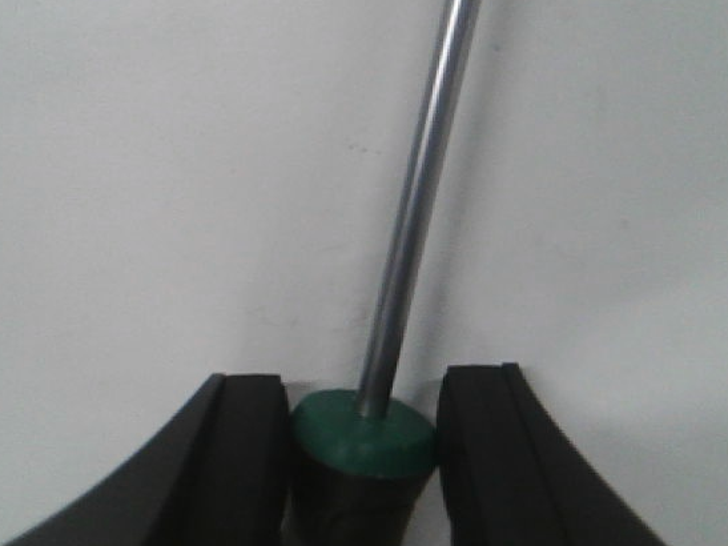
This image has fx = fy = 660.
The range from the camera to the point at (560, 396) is 12.3 cm.
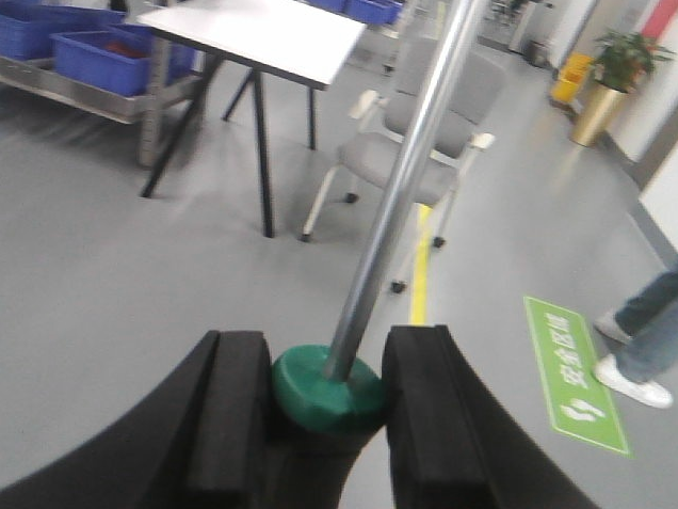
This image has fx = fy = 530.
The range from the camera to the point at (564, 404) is 191.2 cm.
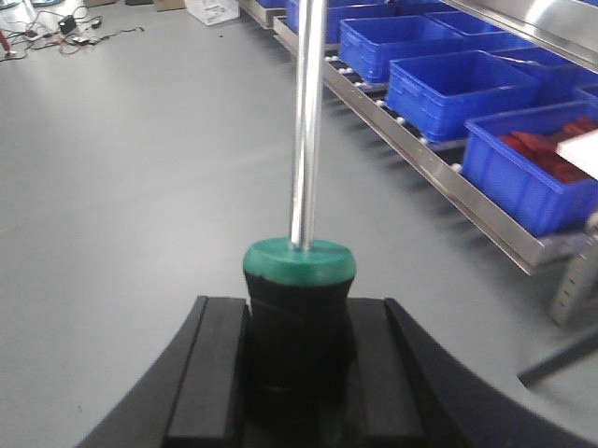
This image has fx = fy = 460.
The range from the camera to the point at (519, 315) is 141.3 cm.
